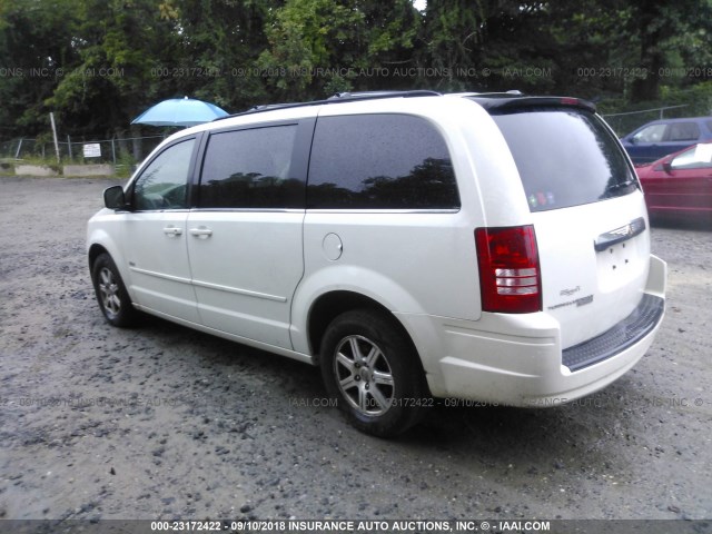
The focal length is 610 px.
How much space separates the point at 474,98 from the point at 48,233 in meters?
10.4

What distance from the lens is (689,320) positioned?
5.27 m

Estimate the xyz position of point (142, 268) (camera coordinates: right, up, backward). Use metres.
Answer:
(-1.76, -0.01, -5.01)

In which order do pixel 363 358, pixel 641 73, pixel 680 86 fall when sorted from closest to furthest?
pixel 363 358
pixel 641 73
pixel 680 86

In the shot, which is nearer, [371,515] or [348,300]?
[371,515]

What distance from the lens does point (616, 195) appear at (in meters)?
3.46

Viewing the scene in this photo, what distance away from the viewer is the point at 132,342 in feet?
17.3

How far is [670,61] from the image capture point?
23.3 m

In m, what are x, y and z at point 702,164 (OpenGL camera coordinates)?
(5.11, 1.52, -8.91)

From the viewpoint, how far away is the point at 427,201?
3.05m

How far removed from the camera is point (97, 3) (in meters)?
25.9

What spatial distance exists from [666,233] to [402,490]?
7902 mm

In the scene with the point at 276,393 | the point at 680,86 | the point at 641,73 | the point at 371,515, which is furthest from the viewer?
the point at 680,86

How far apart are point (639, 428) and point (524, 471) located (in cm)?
87

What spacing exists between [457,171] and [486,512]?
5.27 ft

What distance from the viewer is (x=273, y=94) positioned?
23141 millimetres

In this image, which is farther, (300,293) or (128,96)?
(128,96)

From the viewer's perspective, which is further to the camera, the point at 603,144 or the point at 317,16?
the point at 317,16

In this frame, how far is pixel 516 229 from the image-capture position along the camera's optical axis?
2789mm

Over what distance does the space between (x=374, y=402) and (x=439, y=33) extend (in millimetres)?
19243

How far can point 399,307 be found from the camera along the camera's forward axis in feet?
10.2

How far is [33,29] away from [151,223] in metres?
30.3

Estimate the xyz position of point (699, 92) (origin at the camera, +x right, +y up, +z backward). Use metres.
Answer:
(12.04, 6.11, -21.22)
